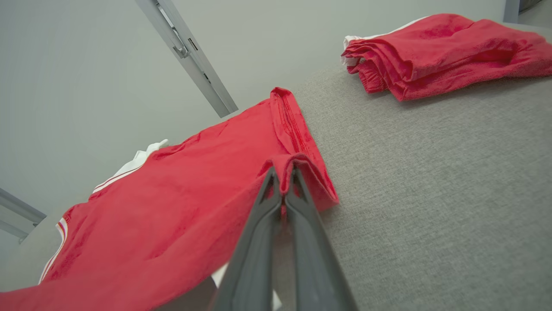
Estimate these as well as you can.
- Report the depth difference of the garment located at 172,195 with respect to the spot at 390,192. [centimetres]
- 10 centimetres
- Report the depth difference of the spot at 67,111 with respect to the spot at 111,265. [centimetres]
- 46 centimetres
- Report the depth difference of the spot at 244,96 with respect to the spot at 129,251. [centimetres]
- 49 centimetres
- Report the depth difference of the spot at 274,53 with respect to the spot at 418,123. [centimetres]
- 45 centimetres
- Measure how far the spot at 274,53 and the garment located at 172,195 are from each other. [centimetres]
- 53 centimetres
